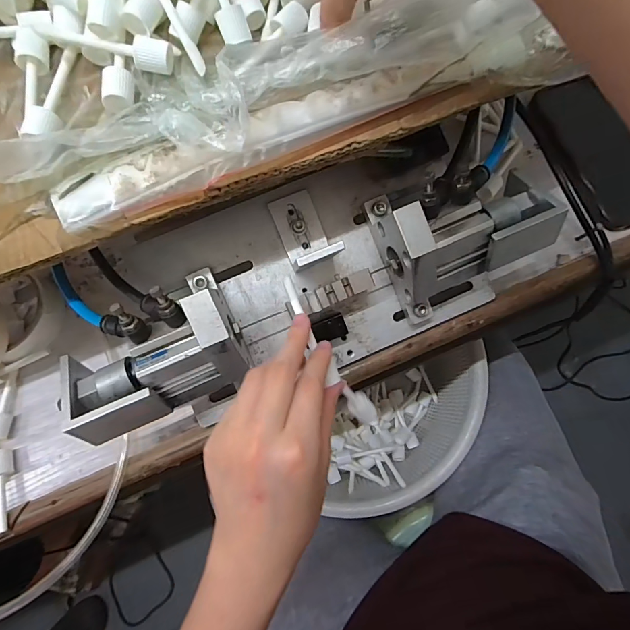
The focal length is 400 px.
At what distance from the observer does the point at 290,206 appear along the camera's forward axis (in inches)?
12.81

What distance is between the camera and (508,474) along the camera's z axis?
434mm

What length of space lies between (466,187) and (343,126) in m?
0.097

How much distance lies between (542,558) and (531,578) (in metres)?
0.021

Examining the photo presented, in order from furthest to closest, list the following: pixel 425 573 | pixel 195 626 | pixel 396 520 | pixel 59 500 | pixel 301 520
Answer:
pixel 396 520 > pixel 425 573 > pixel 59 500 > pixel 195 626 > pixel 301 520

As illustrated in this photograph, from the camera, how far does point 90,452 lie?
342 millimetres

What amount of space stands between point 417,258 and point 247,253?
0.454ft

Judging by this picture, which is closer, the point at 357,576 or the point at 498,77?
the point at 498,77

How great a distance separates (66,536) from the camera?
891mm

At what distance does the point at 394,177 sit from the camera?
0.340 meters

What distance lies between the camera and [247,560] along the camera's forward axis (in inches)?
8.63

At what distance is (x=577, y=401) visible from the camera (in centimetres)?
103.6

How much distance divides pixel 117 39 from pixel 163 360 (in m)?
0.203

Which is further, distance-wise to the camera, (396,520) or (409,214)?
(396,520)

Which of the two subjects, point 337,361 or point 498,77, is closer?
point 498,77

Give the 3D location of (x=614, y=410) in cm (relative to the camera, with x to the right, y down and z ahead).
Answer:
(76.8, 24.4, 101.6)

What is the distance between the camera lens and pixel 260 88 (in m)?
0.234

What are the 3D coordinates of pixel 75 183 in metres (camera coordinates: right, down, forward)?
(-0.141, -0.078, 0.233)

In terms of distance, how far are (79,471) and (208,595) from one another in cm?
17.7

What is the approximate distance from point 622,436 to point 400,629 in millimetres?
937

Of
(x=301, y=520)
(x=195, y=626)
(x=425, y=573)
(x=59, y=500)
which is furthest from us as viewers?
(x=425, y=573)

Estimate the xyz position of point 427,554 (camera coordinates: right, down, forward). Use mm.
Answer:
(117, 249, 412)

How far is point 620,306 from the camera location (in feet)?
3.631
